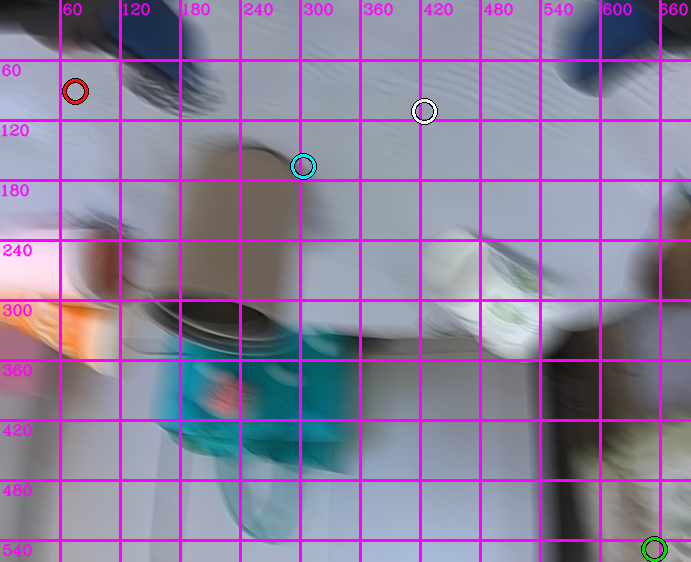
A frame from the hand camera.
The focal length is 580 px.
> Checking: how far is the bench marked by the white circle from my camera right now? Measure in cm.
29.7
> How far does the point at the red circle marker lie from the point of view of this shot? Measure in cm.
29.8
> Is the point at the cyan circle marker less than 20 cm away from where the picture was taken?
no
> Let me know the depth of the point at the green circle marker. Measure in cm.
67.3
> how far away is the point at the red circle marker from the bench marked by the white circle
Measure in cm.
20.2
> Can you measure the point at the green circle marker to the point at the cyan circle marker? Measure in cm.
72.4
